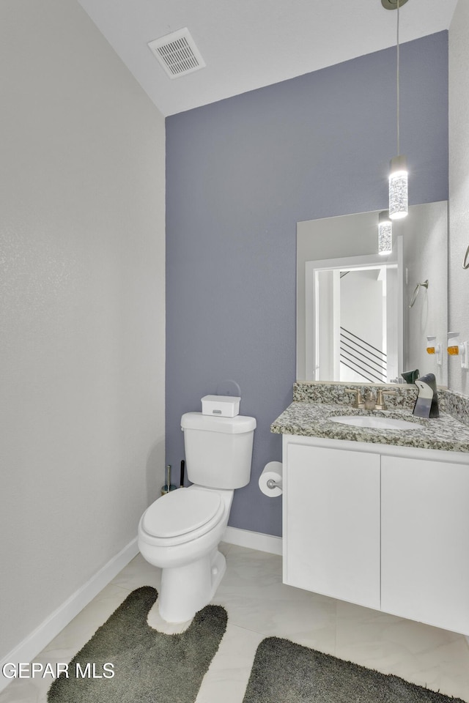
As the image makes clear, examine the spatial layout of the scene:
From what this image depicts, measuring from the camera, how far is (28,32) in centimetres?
127

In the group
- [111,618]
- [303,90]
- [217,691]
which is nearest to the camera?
[217,691]

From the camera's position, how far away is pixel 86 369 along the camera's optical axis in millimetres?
1571

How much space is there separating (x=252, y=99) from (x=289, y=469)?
2.07m

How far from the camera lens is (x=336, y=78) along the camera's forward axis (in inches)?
70.6

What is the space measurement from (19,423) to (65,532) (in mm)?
553

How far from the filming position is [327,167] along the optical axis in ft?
5.93

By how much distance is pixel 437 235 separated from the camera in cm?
162

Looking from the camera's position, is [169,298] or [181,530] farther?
[169,298]

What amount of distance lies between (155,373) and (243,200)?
3.91 feet

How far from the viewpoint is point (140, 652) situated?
4.23ft

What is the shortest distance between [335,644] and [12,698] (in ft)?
3.87

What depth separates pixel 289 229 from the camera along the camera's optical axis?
6.18 ft

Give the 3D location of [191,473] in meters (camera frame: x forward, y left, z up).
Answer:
(1.88, 0.24, -0.69)

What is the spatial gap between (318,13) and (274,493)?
7.40 ft

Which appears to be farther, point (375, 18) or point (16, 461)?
point (375, 18)

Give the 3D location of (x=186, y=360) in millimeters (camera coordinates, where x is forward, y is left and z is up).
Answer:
(2150, 310, -59)

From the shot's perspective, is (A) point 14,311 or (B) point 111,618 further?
(B) point 111,618

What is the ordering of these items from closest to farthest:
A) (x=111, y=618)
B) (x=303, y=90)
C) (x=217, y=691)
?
(x=217, y=691) → (x=111, y=618) → (x=303, y=90)

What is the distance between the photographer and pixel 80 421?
153 centimetres

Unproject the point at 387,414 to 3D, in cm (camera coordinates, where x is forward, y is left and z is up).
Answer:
(156, -72, -30)

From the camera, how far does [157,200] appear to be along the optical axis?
2.12 meters

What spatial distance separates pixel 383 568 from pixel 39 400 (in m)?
1.46
